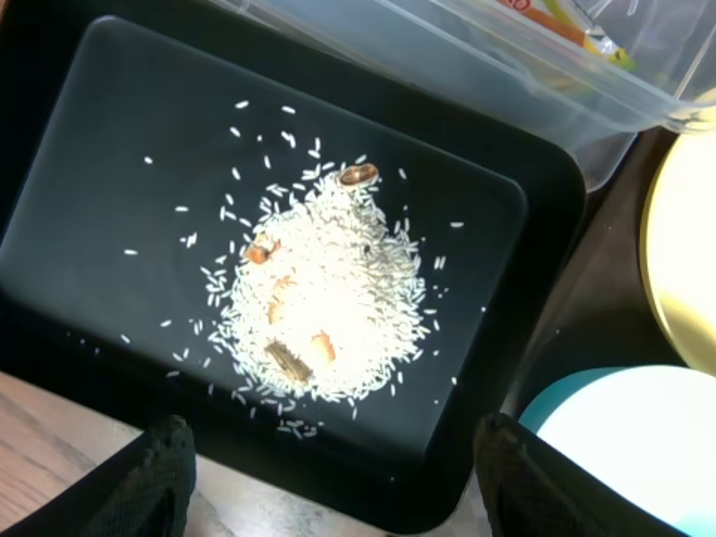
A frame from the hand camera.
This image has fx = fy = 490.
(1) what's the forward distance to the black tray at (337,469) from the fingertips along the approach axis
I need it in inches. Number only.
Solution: 4.2
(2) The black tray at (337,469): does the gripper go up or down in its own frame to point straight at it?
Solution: down
